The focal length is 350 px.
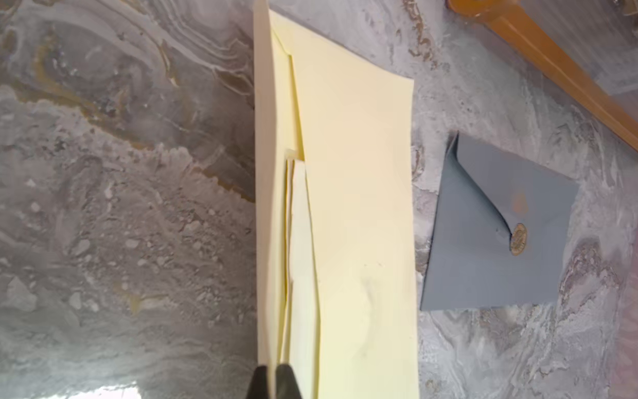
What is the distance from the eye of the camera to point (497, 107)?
0.879 ft

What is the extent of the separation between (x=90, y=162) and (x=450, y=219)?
0.214 meters

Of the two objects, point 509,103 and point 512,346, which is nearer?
point 509,103

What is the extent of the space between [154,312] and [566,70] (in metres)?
0.311

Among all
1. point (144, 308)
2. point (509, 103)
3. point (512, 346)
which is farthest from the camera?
point (512, 346)

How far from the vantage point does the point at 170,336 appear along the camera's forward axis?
0.425 ft

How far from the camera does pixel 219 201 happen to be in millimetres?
136

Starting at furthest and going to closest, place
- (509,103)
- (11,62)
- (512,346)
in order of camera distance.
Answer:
(512,346) > (509,103) > (11,62)

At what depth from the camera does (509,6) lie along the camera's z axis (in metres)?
0.196

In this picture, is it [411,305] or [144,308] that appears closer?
[144,308]

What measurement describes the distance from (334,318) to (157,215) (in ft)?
0.301

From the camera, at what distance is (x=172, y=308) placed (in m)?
0.129

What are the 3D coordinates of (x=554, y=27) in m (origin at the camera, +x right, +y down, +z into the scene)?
(0.184, -0.129, 0.297)

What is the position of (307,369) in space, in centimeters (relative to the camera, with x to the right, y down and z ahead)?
(-0.6, 6.7, 15.1)

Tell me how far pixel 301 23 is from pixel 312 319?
0.396 feet

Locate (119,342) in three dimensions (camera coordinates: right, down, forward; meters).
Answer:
(-0.072, 0.048, 0.118)

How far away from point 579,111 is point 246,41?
36.6cm

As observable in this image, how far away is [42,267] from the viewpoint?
0.100 meters

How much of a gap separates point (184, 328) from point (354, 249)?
0.282 ft

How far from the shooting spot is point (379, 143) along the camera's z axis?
188 mm

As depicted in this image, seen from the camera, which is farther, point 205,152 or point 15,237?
point 205,152

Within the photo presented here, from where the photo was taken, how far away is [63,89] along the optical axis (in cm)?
9.7

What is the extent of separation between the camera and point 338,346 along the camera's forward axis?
167 mm
